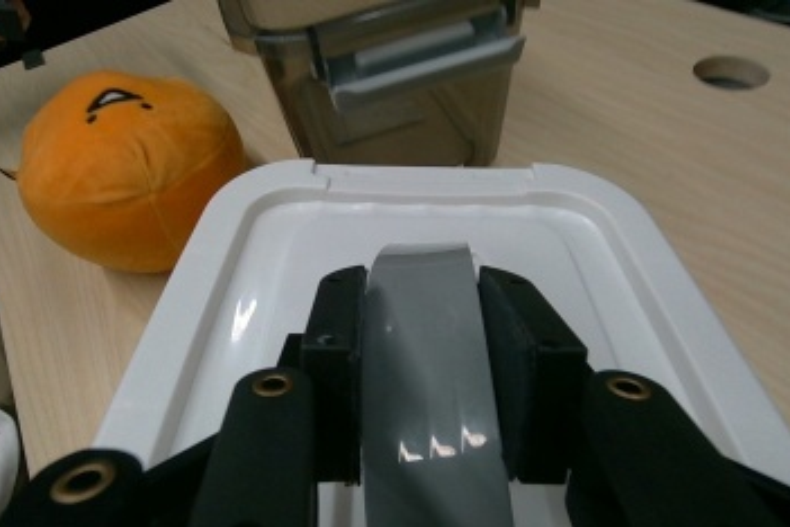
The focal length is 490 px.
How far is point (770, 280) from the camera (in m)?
0.249
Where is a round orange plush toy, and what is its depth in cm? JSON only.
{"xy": [133, 149], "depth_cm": 23.9}
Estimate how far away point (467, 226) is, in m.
0.175
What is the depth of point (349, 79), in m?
0.229
